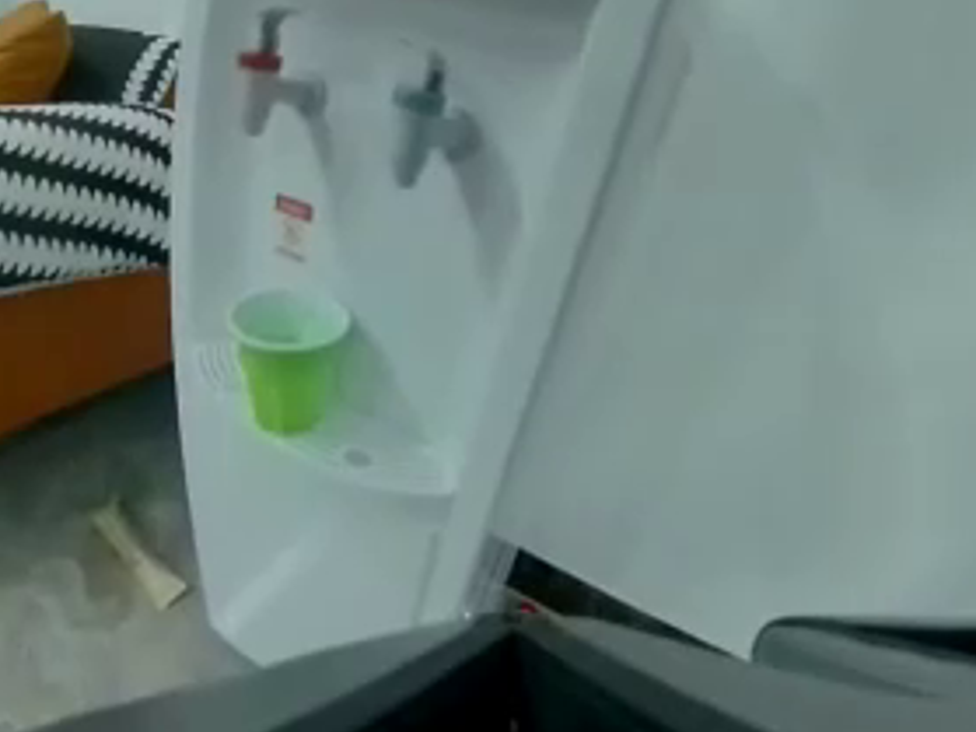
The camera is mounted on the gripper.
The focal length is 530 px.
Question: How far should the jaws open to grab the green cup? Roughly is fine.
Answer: Approx. 6 centimeters.

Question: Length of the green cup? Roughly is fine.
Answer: Approx. 10 centimeters.

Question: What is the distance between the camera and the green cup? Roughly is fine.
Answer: Approx. 29 centimeters.

